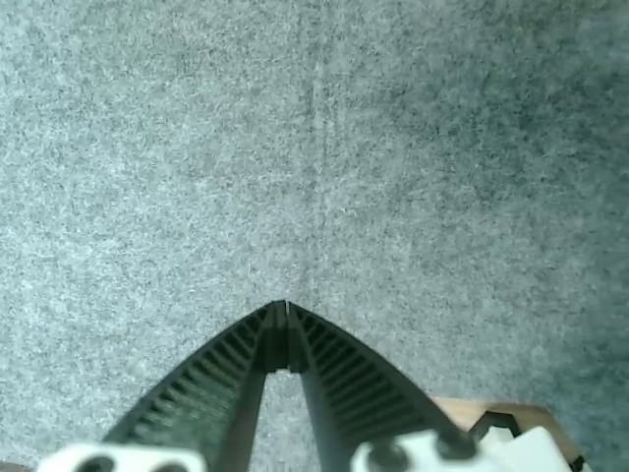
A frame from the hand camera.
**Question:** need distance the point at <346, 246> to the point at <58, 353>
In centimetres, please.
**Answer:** 14.7

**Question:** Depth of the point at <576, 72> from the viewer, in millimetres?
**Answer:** 169

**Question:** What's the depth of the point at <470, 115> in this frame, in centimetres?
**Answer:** 17.5

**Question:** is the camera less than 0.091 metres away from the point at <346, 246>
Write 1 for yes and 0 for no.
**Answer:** 0

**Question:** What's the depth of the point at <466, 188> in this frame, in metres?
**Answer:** 0.180

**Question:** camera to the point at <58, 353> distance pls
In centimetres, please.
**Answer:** 21.4

